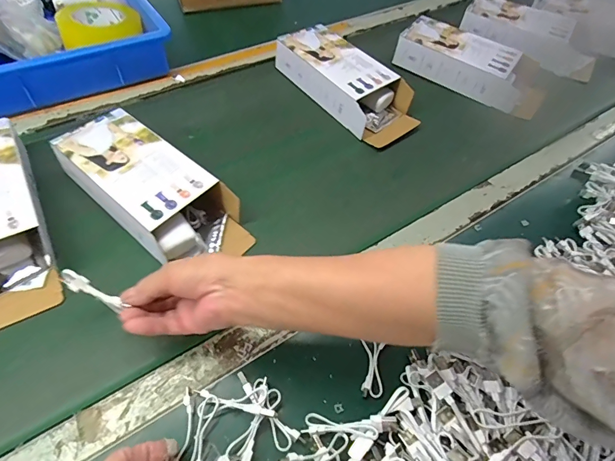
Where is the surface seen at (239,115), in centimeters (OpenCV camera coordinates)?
(-10.3, -17.5, 58.1)

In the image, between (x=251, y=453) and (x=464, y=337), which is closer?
(x=464, y=337)

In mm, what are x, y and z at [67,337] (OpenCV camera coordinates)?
(-238, 106, 380)

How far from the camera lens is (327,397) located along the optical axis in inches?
14.08

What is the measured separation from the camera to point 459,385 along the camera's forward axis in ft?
1.101

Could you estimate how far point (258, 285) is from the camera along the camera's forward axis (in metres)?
0.296

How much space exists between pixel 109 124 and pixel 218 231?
200 millimetres

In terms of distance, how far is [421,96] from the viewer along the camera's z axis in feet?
2.115

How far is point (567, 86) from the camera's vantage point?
658 mm

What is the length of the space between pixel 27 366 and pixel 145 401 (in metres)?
0.120

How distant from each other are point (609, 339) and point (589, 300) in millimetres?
27

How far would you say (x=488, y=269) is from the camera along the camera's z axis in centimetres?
26.4

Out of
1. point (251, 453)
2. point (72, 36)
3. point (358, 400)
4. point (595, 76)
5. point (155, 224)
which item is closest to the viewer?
point (251, 453)

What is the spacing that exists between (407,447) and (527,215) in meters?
0.333

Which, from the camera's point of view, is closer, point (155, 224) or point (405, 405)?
point (405, 405)

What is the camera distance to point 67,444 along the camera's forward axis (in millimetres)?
327

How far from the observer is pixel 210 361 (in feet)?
1.232

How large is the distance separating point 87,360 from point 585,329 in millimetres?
406

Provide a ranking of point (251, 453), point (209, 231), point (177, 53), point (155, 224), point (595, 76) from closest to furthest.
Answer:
point (251, 453)
point (155, 224)
point (209, 231)
point (595, 76)
point (177, 53)

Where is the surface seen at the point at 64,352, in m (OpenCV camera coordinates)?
(-0.236, 0.118, 0.371)

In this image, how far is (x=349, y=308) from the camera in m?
0.283

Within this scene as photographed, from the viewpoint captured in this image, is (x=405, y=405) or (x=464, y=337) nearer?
(x=464, y=337)

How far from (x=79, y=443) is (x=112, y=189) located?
9.85 inches
